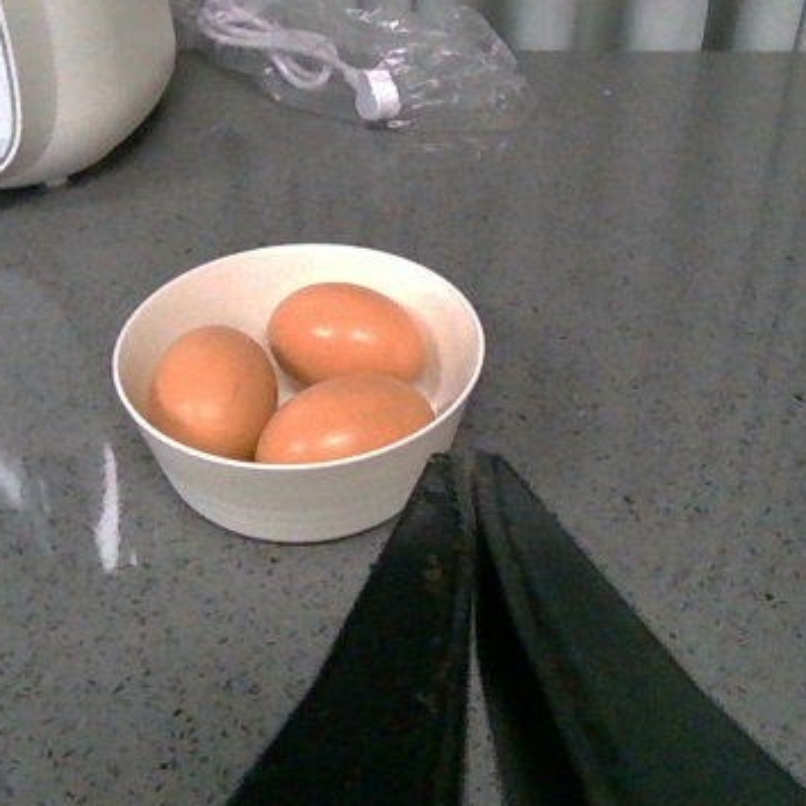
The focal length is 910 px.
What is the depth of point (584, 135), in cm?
55.4
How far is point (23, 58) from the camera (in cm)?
41.8
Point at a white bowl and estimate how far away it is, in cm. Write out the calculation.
Pixel: (322, 502)
Opposite edges: (119, 392), (470, 392)
Apparent span = 470 - 119 = 351 px
Real span ≈ 10.9 cm
Depth = focal length * real span / apparent span = 910 * 10.9 / 351 = 28.3 cm
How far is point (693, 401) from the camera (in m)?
0.337
